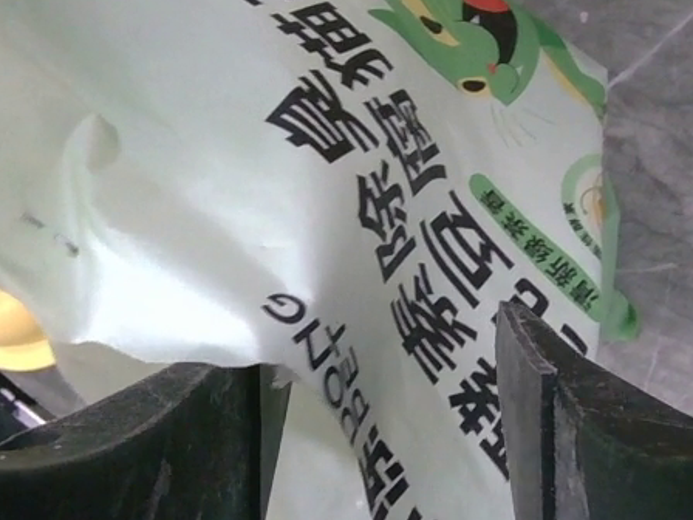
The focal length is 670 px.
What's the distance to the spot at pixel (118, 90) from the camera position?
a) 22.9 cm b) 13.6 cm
b) 13.6 cm
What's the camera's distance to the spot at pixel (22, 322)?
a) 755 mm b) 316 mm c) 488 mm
b) 316 mm
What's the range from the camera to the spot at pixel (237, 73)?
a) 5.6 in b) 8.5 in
a) 5.6 in
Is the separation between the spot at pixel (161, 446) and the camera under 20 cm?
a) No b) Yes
b) Yes
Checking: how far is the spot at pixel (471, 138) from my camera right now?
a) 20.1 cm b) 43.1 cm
a) 20.1 cm
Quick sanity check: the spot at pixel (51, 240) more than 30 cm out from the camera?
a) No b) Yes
a) No
